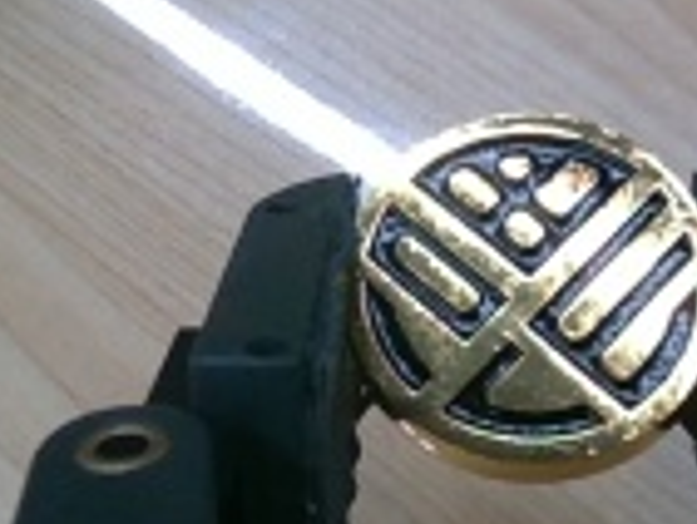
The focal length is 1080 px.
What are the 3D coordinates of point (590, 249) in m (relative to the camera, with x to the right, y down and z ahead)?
(0.019, -0.001, 0.084)

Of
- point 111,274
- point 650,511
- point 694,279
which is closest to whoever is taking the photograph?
point 694,279

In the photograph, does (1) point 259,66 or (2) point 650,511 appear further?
(1) point 259,66

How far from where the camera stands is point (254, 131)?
17.2 cm

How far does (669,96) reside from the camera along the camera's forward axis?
6.45 inches

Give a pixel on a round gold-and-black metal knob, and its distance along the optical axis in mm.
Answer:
[531,328], 83 mm

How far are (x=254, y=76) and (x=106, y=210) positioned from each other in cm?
3.2

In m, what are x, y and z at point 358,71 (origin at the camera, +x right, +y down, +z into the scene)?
(0.002, -0.031, 0.174)

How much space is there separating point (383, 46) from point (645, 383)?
106 mm

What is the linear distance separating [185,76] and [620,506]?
3.77 inches

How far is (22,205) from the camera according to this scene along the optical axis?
17.2 centimetres

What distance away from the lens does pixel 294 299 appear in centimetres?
7.8

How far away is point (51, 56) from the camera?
18.3 cm

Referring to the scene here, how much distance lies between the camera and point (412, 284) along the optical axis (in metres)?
0.09

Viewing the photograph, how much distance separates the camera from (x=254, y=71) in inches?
6.95

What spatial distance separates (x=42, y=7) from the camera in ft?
0.62
